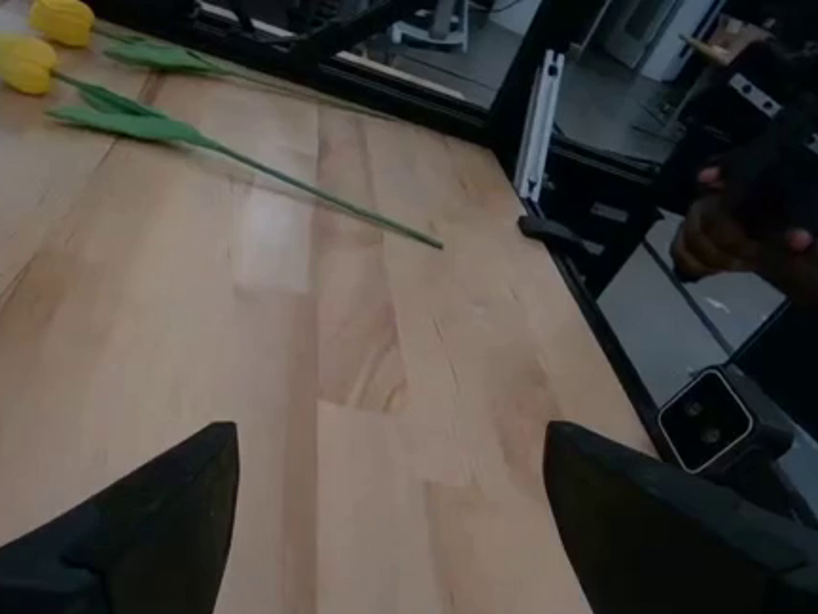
**Question:** I need to point straight at the yellow tulip at (19, 57). How much left/right, how much up/down?
A) 217 mm right / 97 mm up B) 217 mm right / 97 mm down C) 217 mm left / 97 mm up D) 217 mm left / 97 mm down
**Answer:** C)

**Question:** Can you tell how far the green stem at (360, 211) is from the camera?
A) 215 mm B) 431 mm C) 107 mm D) 864 mm
**Answer:** B)

**Question:** Still short of the yellow tulip at (19, 57) after the jaws advance 200 mm straight ahead?
A) No B) Yes
**Answer:** B)

